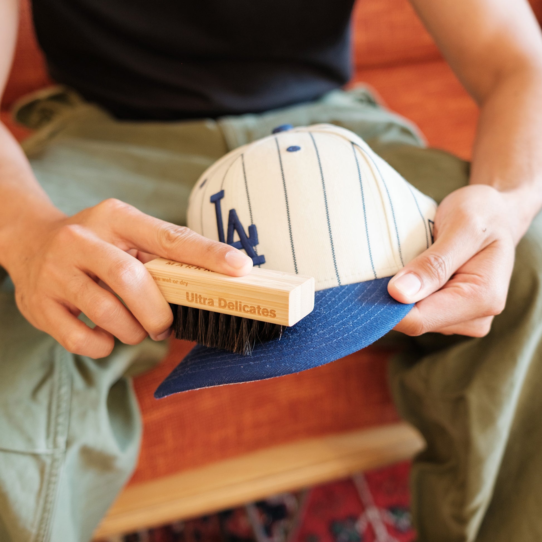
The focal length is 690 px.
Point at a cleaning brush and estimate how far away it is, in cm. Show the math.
Location: (231, 303)
Edge pixels: (165, 297), (311, 310)
Apparent span = sqrt((311 - 165)**2 + (310 - 297)**2) = 147 px
Actual span ~ 9.7 cm
Depth = focal length * actual span / apparent span = 690 * 9.7 / 147 = 45.5 cm
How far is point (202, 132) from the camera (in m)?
0.715
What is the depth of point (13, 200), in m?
0.555
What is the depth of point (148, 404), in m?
0.652
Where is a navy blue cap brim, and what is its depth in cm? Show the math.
Location: (297, 342)
Edge pixels: (154, 394), (412, 305)
Apparent span = sqrt((412 - 154)**2 + (394 - 305)**2) = 273 px
Actual span ~ 18.1 cm
Depth = focal length * actual span / apparent span = 690 * 18.1 / 273 = 45.7 cm
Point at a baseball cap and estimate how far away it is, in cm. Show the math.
Location: (308, 237)
Edge pixels: (250, 380), (356, 135)
Apparent span = sqrt((356 - 250)**2 + (380 - 135)**2) = 267 px
Actual span ~ 18.9 cm
Depth = focal length * actual span / apparent span = 690 * 18.9 / 267 = 48.8 cm
